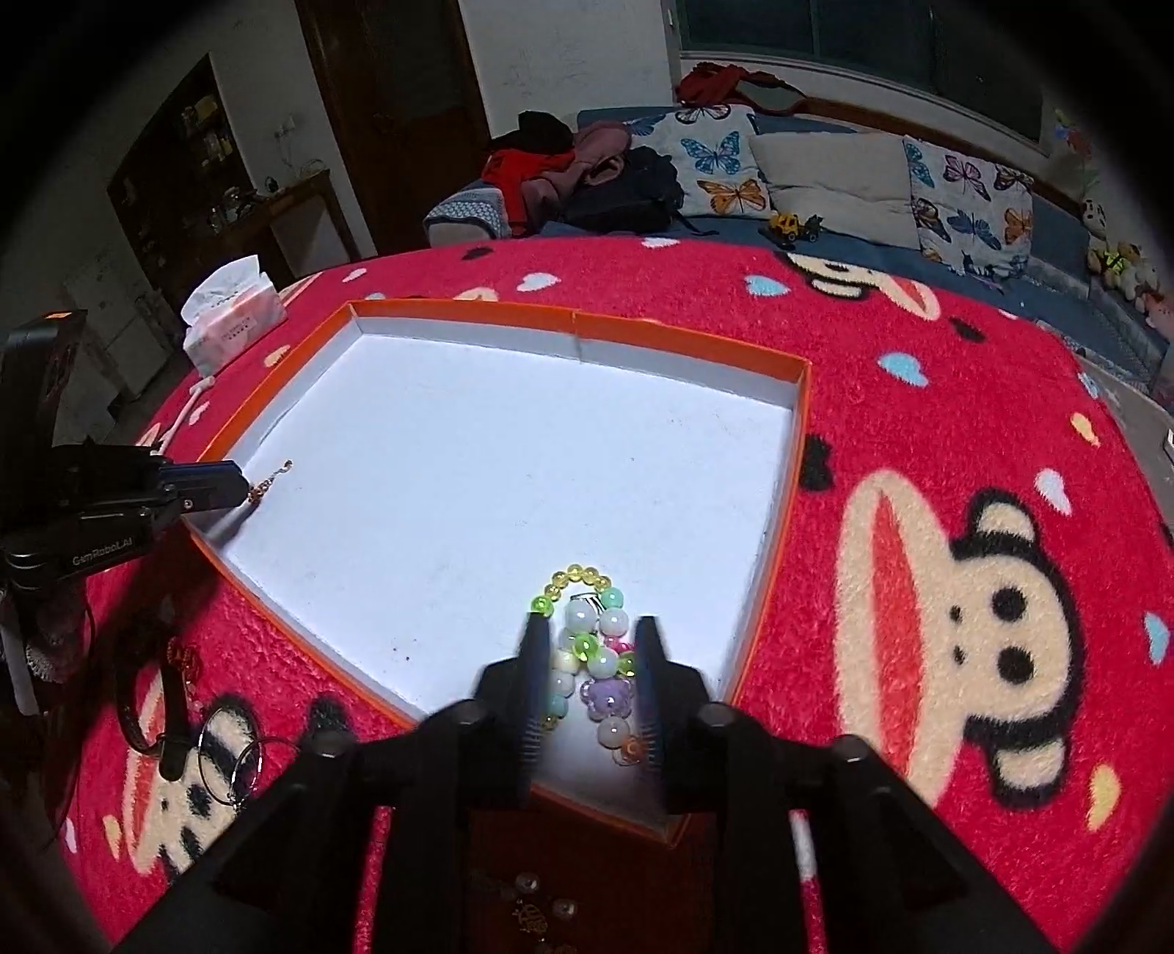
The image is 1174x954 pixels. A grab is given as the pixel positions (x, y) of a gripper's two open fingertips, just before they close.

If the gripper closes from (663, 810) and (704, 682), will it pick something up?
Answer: No

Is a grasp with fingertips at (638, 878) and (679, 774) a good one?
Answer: Yes

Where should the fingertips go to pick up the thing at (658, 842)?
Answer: [[598, 856], [627, 773]]

